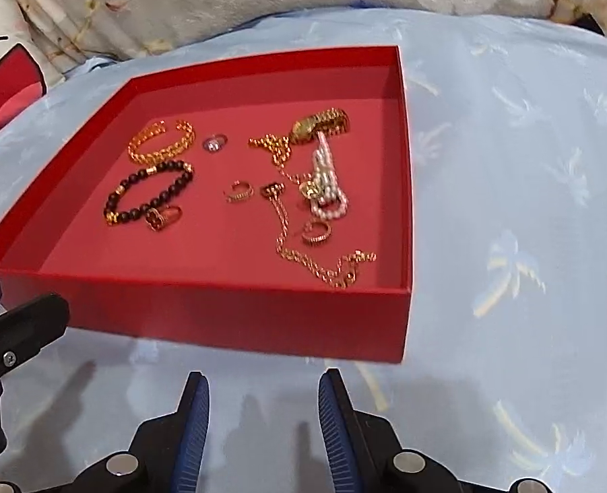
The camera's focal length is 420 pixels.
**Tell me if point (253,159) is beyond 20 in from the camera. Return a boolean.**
False

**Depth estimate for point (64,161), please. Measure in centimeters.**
27

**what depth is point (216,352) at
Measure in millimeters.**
187

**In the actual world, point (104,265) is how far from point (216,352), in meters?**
0.11

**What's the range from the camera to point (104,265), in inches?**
9

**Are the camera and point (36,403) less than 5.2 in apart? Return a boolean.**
False

